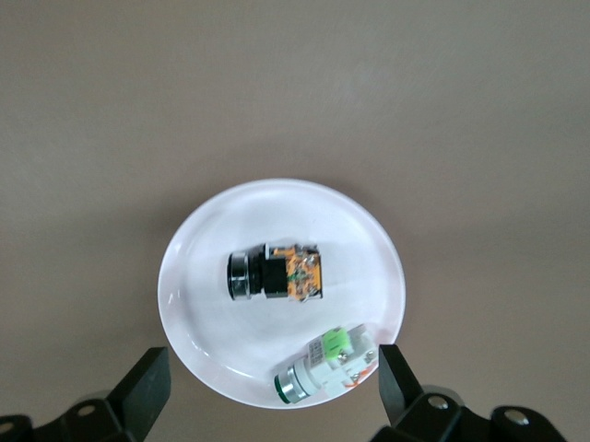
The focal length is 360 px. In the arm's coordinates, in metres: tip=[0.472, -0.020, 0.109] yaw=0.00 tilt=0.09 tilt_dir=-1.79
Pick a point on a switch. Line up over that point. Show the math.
Switch: at (275, 274)
Where the gripper would land: (282, 282)
Offset right in the picture ≈ -0.005 m
Offset up in the picture ≈ 0.006 m
Picture right, in the arm's axes = (cos(yaw), sin(yaw)) = (cos(0.00), sin(0.00)) = (1.000, 0.000)
Picture up, in the arm's axes = (-sin(yaw), cos(yaw)) = (0.000, 1.000)
Move = offset right × picture right + offset up × picture up = -0.005 × (1.000, 0.000) + 0.006 × (0.000, 1.000) = (-0.005, 0.006) m
New position = tip + move = (0.472, -0.020) + (-0.005, 0.006) = (0.467, -0.014) m
Length of the move = √((-0.005)² + 0.006²) = 0.008 m
Lined up before moving (within 0.02 m)? 0.008 < 0.02, so yes
